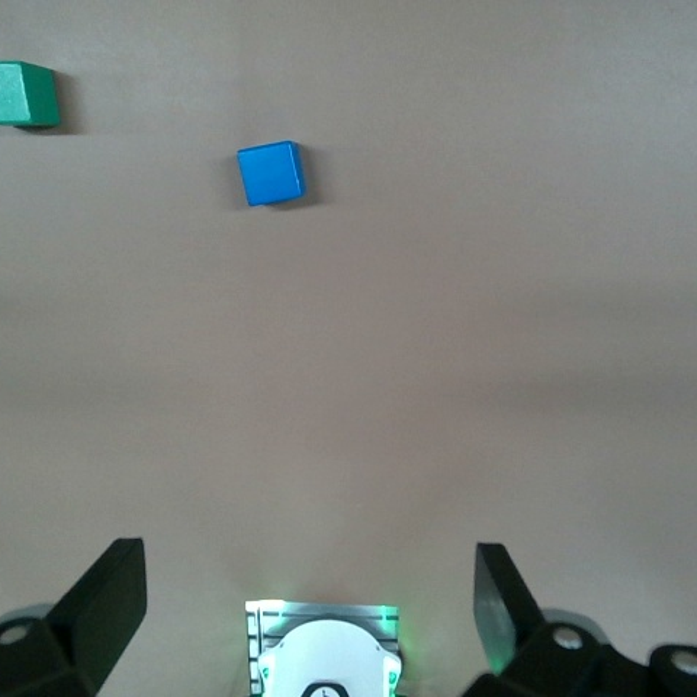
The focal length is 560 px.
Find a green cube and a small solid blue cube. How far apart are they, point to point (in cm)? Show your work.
Green cube: at (13, 93), depth ≈ 48.1 cm
Small solid blue cube: at (270, 173), depth ≈ 50.0 cm
Gap in the image plane ≈ 22.9 cm
Depth gap = 50.0 - 48.1 = 1.9 cm
Straight-line distance = √(gap in the image plane² + depth gap²) = √(22.9² + 1.9²) = 23.0 cm
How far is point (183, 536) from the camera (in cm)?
68.1
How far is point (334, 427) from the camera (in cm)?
62.9
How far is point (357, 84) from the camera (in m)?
0.517
